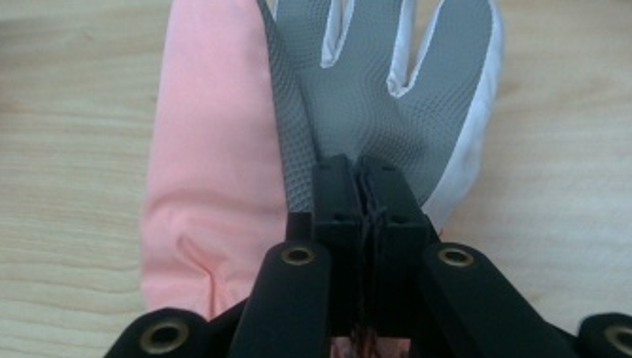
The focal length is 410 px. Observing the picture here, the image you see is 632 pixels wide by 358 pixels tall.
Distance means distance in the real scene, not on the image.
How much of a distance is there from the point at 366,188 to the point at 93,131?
0.196 metres

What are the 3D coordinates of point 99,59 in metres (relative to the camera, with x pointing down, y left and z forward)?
(-0.077, 0.140, 0.263)

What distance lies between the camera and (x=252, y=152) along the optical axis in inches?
5.06

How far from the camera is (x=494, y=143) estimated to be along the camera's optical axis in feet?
0.567

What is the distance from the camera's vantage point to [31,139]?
9.41 inches

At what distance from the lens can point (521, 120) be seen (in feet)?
0.576

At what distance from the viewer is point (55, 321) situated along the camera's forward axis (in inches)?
6.95

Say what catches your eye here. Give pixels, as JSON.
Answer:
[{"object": "grey palm fabric", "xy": [366, 69]}]

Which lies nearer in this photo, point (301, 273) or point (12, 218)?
point (301, 273)

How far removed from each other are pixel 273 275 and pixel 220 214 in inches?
2.87

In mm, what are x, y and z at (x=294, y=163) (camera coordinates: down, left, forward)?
(-4, 6, 110)

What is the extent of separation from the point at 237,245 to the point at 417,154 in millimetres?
63

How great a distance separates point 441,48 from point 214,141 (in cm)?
8.3

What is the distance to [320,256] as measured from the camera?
0.239ft

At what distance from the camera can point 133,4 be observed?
286 millimetres

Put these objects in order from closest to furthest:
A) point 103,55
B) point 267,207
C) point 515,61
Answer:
point 267,207, point 515,61, point 103,55

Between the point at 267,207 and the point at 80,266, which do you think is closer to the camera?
the point at 267,207

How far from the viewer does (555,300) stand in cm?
14.0
